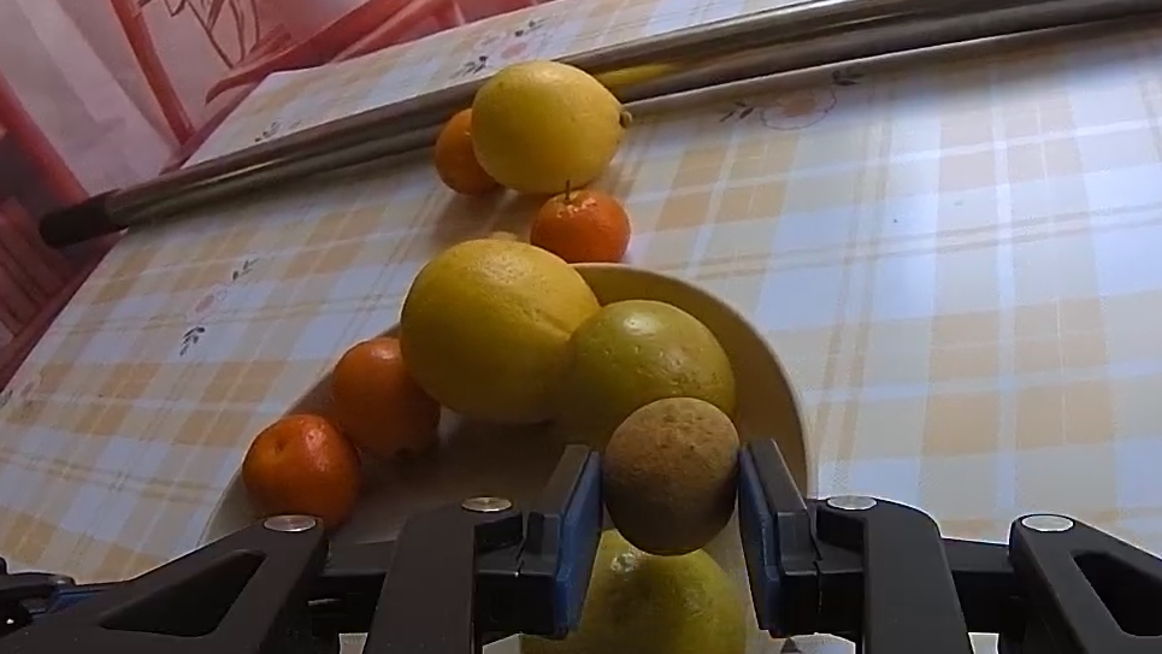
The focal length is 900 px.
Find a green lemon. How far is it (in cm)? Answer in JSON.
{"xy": [660, 636], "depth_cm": 15.5}
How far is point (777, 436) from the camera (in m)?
0.209
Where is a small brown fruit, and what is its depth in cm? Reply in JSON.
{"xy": [673, 452], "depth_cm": 13.2}
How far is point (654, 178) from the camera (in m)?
0.360
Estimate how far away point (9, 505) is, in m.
0.369
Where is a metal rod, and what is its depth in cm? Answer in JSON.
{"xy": [212, 180], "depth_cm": 52.1}
